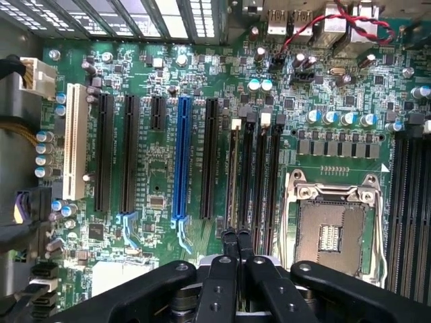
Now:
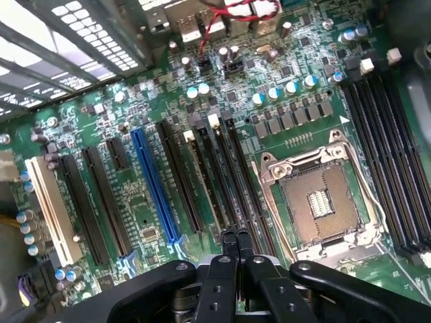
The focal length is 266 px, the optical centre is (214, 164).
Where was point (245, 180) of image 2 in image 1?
[269, 188]
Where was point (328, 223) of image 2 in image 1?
[329, 260]
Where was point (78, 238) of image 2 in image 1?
[88, 178]
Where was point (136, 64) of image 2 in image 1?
[213, 35]
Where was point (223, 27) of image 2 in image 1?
[310, 34]
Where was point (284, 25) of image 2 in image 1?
[368, 56]
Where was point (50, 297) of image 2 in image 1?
[39, 223]
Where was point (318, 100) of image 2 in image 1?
[368, 140]
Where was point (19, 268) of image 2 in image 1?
[21, 183]
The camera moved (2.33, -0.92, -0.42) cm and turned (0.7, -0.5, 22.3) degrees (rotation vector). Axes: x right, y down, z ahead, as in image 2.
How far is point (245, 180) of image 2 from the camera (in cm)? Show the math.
Match in image 1: (269, 188)
Lens distortion: small
Corrected for the turn = (269, 188) rotated by (-0.7, 0.5, -22.3) degrees = (277, 168)
Shift in x = 277 - 245 = 32 px
Pixels from centre = 277 - 214 = 63 px
Depth = (focal length * move right - pixels from centre * move ahead) / shift = (266 * 2.33 - 63 * (-0.42)) / 32 = (619.78 - (-26.46)) / 32 = 646.24 / 32 = 20.2 cm
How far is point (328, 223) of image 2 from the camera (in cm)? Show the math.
Match in image 1: (329, 260)
Lens distortion: small
Corrected for the turn = (329, 260) rotated by (-0.7, 0.5, -22.3) degrees = (361, 212)
Shift in x = 361 - 328 = 33 px
Pixels from centre = 361 - 214 = 147 px
Depth = (focal length * move right - pixels from centre * move ahead) / shift = (266 * 2.33 - 147 * (-0.42)) / 33 = (619.78 - (-61.74)) / 33 = 681.52 / 33 = 20.7 cm
